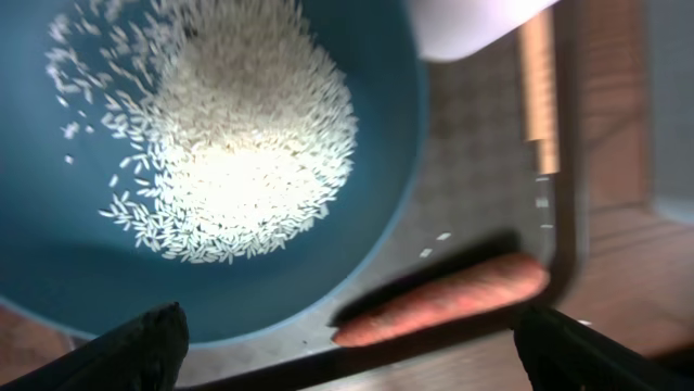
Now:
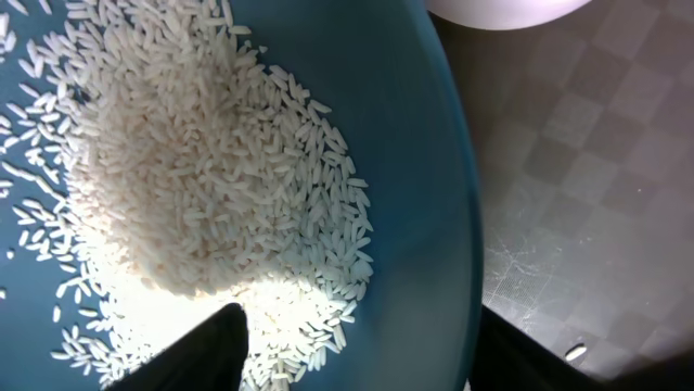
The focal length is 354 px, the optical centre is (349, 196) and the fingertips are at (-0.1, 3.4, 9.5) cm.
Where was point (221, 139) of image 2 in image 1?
[285, 79]
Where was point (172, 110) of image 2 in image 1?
[260, 56]
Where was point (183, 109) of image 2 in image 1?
[267, 57]
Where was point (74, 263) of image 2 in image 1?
[143, 143]
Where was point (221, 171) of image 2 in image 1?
[281, 96]
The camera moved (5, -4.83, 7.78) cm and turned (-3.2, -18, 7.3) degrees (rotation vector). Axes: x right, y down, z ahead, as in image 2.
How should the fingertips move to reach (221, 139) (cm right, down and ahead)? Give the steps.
Same point in image 1: (285, 79)
Lens distortion: small
Without the rotation = (285, 79) rotated by (3.2, 18, -7.3) degrees = (381, 60)
Shift in x = 381 - 221 = 160 px
Pixels from centre = 381 - 349 = 32 px
Depth = (focal length * move right - pixels from centre * move ahead) / shift = (354 * 5 - 32 * 7.78) / 160 = (1770 - 248.96) / 160 = 1521.04 / 160 = 9.5 cm
Right of the camera = (x - centre x) * depth / focal length = (221 - 349) * 9.5 / 354 = -3.4 cm
Down from the camera = (y - centre y) * depth / focal length = (139 - 196) * 9.5 / 354 = -1.5 cm
Offset = (right, down, depth) - fingertips = (-3.4, -1.5, 9.5) - (-0.1, 3.4, 9.5) = (-3.3, -4.9, 0.0) cm
Between the fingers? no
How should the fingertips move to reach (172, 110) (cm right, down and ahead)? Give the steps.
Same point in image 1: (260, 56)
Lens distortion: small
Without the rotation = (260, 56) rotated by (3.2, 18, -7.3) degrees = (354, 43)
Shift in x = 354 - 172 = 182 px
Pixels from centre = 354 - 349 = 5 px
Depth = (focal length * move right - pixels from centre * move ahead) / shift = (354 * 5 - 5 * 7.78) / 182 = (1770 - 38.9) / 182 = 1731.1 / 182 = 9.5 cm
Right of the camera = (x - centre x) * depth / focal length = (172 - 349) * 9.5 / 354 = -4.8 cm
Down from the camera = (y - centre y) * depth / focal length = (110 - 196) * 9.5 / 354 = -2.3 cm
Offset = (right, down, depth) - fingertips = (-4.8, -2.3, 9.5) - (-0.1, 3.4, 9.5) = (-4.7, -5.7, 0.0) cm
Between the fingers? no
